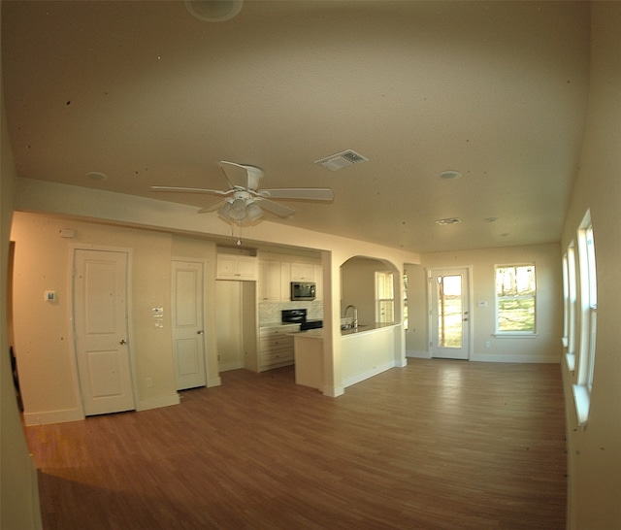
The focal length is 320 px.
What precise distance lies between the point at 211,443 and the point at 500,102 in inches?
151

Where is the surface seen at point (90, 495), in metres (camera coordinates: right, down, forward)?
(-1.72, 1.80, 2.49)

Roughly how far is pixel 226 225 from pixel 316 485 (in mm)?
2848

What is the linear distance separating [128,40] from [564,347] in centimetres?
635

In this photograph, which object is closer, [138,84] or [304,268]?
[138,84]

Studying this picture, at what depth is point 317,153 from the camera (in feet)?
7.36

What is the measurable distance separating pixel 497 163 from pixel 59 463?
463 centimetres

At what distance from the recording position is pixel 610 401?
119cm

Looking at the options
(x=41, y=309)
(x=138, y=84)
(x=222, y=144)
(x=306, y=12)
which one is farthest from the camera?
(x=41, y=309)

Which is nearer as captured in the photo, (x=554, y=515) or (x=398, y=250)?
(x=554, y=515)

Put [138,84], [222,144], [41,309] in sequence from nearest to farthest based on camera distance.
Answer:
[138,84] < [222,144] < [41,309]

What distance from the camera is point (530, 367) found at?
6531 millimetres

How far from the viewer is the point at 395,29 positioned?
47.0 inches

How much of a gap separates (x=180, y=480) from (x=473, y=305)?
275 inches

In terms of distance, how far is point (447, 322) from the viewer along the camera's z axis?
25.8ft

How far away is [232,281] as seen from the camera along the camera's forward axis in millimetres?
6520

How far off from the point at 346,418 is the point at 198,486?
6.55 ft

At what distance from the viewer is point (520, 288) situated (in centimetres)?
719

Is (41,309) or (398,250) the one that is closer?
(41,309)

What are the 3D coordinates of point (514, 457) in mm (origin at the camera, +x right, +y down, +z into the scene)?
(1910, 1801, 2979)

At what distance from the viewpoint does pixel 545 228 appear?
5148 millimetres

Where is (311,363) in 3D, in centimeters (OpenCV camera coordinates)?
(3, 171, 553)

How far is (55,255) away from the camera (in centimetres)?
386
